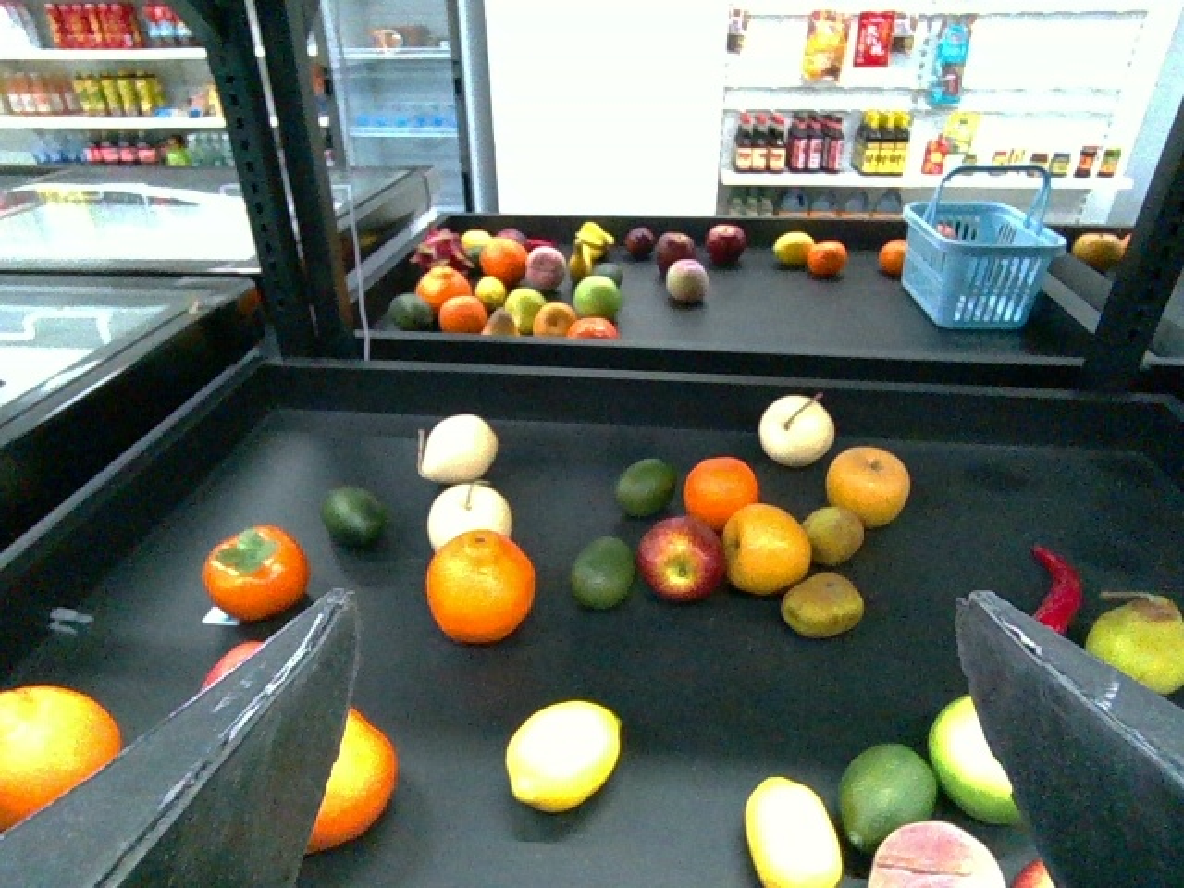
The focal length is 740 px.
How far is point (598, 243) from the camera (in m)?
1.64
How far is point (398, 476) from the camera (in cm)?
88.4
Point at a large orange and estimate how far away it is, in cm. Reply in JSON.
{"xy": [722, 485], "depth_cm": 75.8}
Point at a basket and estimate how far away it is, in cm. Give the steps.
Location: (975, 278)
Edges: (907, 246), (1064, 246)
Apparent size = 1064 - 907 = 157 px
True size ≈ 26.4 cm
Distance = focal length · true size / apparent size = 740 · 26.4 / 157 = 124.4 cm
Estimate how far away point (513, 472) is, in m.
0.89
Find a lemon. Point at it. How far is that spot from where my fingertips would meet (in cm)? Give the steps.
Where the fingertips would meet: pixel (650, 618), depth ≈ 10.0 cm
Lemon: pixel (565, 750), depth ≈ 49.9 cm
Forward = object depth - fingertip depth = 49.9 - 10.0 = 39.9 cm
Right of the fingertips ≈ -2.6 cm
Down from the fingertips ≈ 17.9 cm
Total distance = √(forward² + right² + down²) = √(39.9² + (-2.6)² + 17.9²) = 43.8 cm
